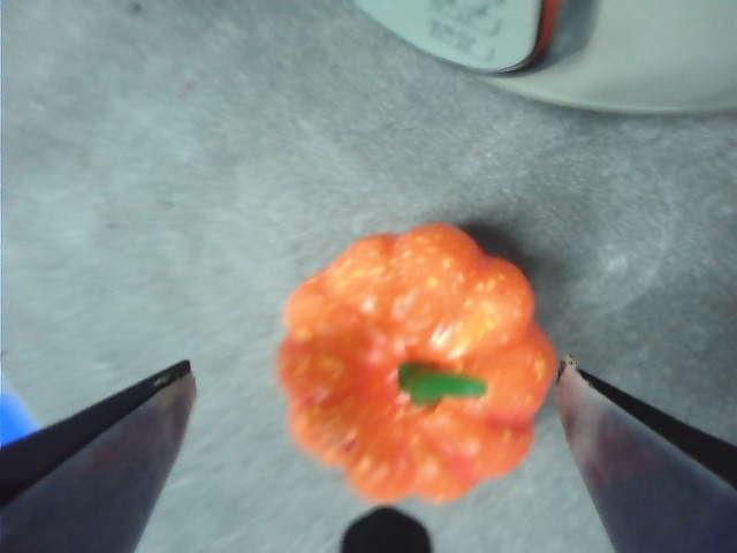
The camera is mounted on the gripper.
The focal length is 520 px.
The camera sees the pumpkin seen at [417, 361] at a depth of 5.5 inches.
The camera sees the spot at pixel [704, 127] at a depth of 7.0 inches.
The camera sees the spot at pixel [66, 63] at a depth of 8.7 inches.
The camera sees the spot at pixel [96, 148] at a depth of 8.6 inches.
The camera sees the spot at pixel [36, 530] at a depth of 3.0 inches.
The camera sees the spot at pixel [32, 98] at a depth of 8.8 inches.
